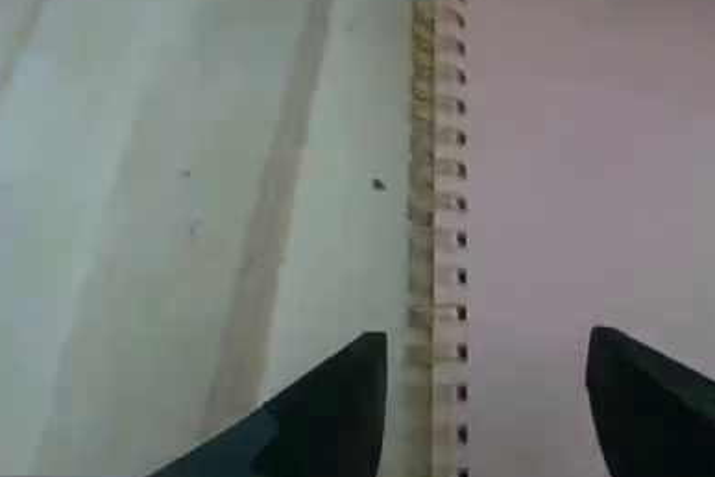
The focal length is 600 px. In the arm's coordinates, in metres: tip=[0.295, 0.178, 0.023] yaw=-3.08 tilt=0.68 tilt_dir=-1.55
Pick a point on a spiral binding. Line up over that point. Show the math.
Spiral binding: pixel (431, 374)
Spot straight below the gripper: (472, 373)
Offset right in the image: about -0.010 m
Offset up in the image: about 0.000 m
Image right, in the arm's axes = (cos(yaw), sin(yaw)) = (cos(-3.08), sin(-3.08)) = (-0.998, -0.062)
Image up, in the arm's axes = (-sin(yaw), cos(yaw)) = (0.062, -0.998)
Move = offset right * image right + offset up * image up = -0.010 * (-0.998, -0.062) + 0.000 * (0.062, -0.998) = (0.010, 0.001) m
New position = tip + move = (0.295, 0.178) + (0.010, 0.001) = (0.305, 0.179) m
Length of the move = sqrt(0.010^2 + 0.001^2) = 0.010 m
Already lined up (within 0.02 m)? 0.010 < 0.02, so yes
